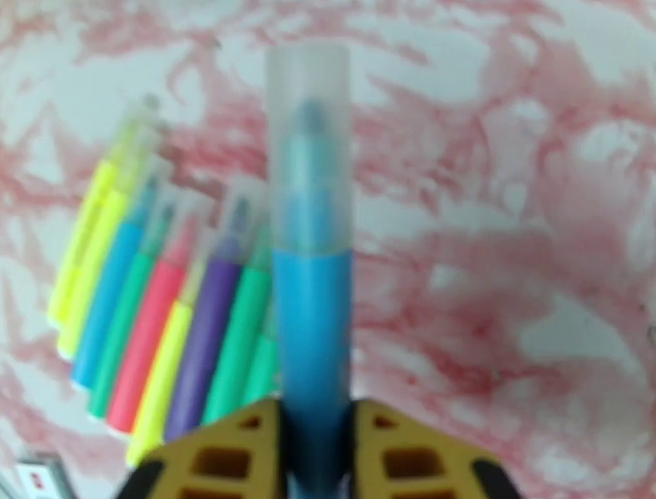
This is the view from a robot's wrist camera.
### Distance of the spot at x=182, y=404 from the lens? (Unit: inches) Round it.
7 inches

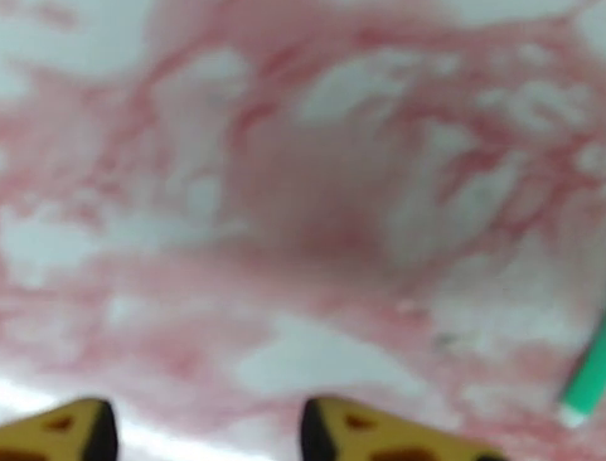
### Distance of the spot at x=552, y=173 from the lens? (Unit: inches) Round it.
7 inches

